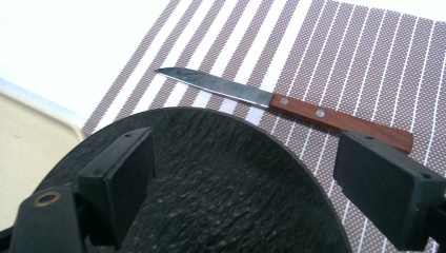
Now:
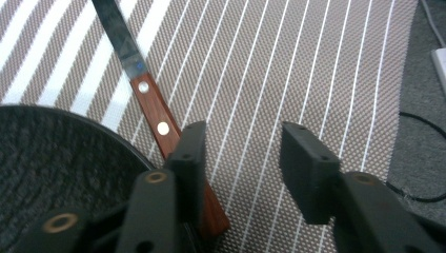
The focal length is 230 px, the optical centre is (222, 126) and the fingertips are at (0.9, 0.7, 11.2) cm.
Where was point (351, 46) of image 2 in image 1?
out of view
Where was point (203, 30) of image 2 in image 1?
[318, 74]
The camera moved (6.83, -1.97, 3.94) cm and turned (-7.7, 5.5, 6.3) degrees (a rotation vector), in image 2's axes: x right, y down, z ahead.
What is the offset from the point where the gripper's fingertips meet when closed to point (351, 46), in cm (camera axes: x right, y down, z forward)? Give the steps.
Match in image 1: out of view, so can't triangulate
Depth by eye ≈ 13.7 cm
Right of the camera = (x - centre x) * depth / focal length = (351 - 222) * 13.7 / 230 = 7.7 cm
Down from the camera = (y - centre y) * depth / focal length = (46 - 126) * 13.7 / 230 = -4.8 cm
Offset = (right, down, depth) - fingertips = (7.7, -4.8, 13.7) - (0.9, 0.7, 11.2) = (6.8, -5.5, 2.5) cm
If I closed now, would that point be between the fingertips? no
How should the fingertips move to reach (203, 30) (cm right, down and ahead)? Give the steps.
Match in image 1: (318, 74)
Lens distortion: small
With the camera's turn undone = (318, 74) rotated by (7.7, -5.5, -6.3) degrees = (289, 33)
Shift in x = 289 - 203 = 86 px
Pixels from centre = 289 - 222 = 67 px
Depth = (focal length * move right - pixels from centre * move ahead) / shift = (230 * 6.83 - 67 * 3.94) / 86 = (1570.9 - 263.98) / 86 = 1306.92 / 86 = 15.2 cm
Right of the camera = (x - centre x) * depth / focal length = (203 - 222) * 15.2 / 230 = -1.3 cm
Down from the camera = (y - centre y) * depth / focal length = (30 - 126) * 15.2 / 230 = -6.3 cm
Offset = (right, down, depth) - fingertips = (-1.3, -6.3, 15.2) - (0.9, 0.7, 11.2) = (-2.2, -7.0, 4.0) cm
If I closed now, would that point be between the fingertips? no
